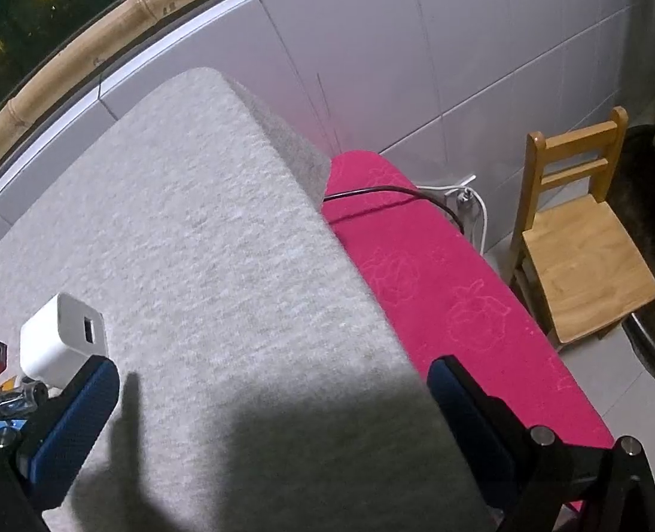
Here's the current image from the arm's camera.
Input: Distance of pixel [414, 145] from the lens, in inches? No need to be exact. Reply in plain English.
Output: Estimated at 20 inches.
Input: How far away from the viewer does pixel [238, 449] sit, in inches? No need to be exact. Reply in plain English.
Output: Around 4 inches.
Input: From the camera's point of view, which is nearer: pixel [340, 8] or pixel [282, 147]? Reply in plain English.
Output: It's pixel [282, 147].
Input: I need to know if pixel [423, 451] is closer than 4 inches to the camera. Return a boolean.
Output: true
